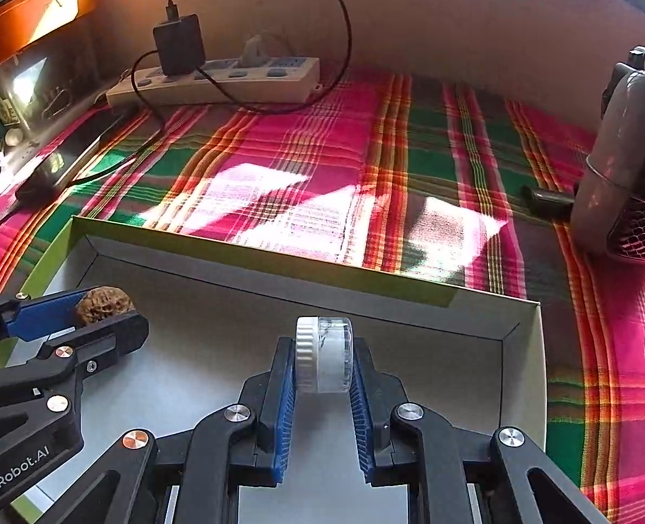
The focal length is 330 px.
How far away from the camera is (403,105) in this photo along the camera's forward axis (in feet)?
0.945

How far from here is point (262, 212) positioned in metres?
0.196

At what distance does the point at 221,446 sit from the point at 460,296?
3.98 inches

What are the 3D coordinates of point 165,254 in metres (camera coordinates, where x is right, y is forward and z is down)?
(-0.078, 0.153, -0.004)

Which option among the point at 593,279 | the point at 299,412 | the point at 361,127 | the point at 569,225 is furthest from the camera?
the point at 361,127

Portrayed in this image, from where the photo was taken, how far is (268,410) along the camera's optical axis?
0.246 ft

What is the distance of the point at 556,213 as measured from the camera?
0.646 ft

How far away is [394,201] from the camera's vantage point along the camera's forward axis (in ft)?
0.656

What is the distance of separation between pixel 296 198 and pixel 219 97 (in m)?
0.175

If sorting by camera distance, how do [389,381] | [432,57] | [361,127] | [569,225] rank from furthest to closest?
[432,57] > [361,127] > [569,225] > [389,381]

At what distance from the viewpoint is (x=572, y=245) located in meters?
0.182

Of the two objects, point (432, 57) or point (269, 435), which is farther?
point (432, 57)

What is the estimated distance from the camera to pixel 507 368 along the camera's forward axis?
0.126m

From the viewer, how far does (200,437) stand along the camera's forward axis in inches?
2.53

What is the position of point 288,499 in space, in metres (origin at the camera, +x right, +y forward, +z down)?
(-0.013, 0.104, 0.091)

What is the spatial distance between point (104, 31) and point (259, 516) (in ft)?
2.016

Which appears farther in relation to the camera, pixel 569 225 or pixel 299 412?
pixel 569 225

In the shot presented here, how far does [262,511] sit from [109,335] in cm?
9.3

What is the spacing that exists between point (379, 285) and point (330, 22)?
345 mm

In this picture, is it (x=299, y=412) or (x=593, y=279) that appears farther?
(x=593, y=279)

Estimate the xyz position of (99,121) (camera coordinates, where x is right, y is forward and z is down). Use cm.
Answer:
(-24.4, 28.3, -15.6)

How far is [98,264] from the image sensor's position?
171 mm

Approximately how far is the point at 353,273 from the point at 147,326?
0.095 meters
